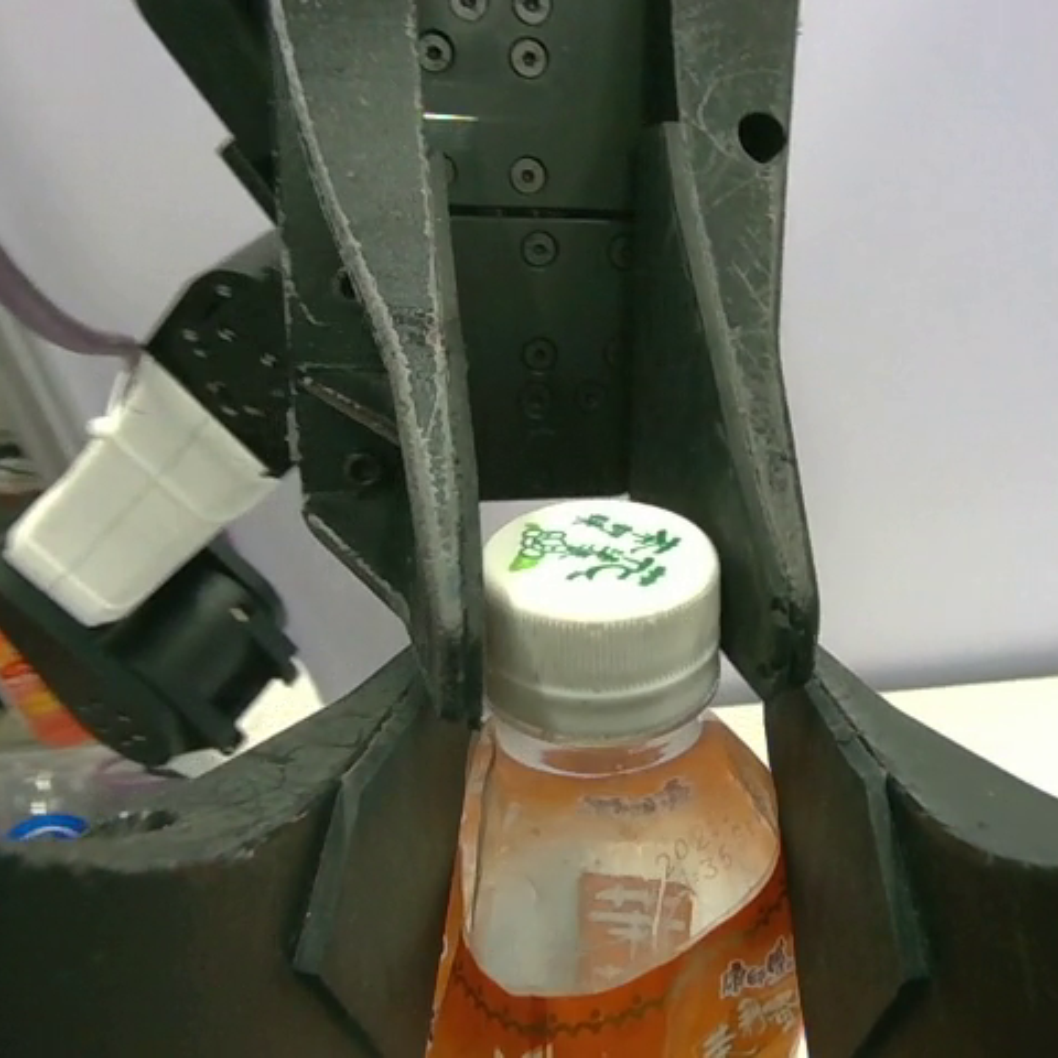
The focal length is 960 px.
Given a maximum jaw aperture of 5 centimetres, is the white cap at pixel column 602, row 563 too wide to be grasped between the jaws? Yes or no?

no

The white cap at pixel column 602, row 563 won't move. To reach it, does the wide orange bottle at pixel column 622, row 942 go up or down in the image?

up

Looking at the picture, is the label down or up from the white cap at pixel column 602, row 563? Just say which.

down

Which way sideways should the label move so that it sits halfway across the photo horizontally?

left

